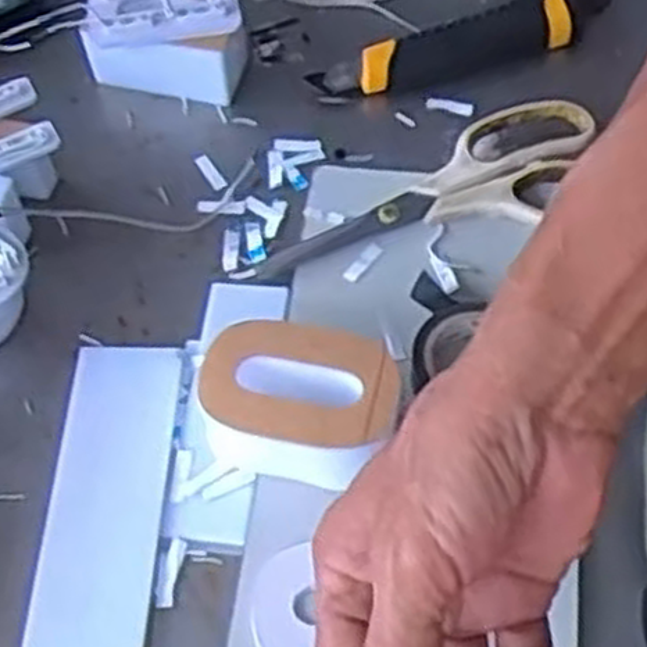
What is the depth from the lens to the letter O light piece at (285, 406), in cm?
47.7
